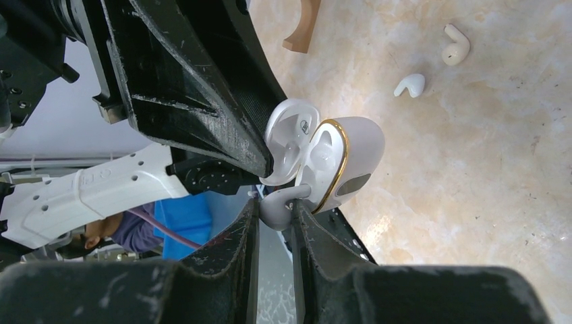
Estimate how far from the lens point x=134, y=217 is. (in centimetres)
149.1 cm

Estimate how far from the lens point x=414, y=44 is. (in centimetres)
24.2 cm

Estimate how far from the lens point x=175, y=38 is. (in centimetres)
12.1 cm

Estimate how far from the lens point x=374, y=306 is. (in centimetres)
3.1 cm

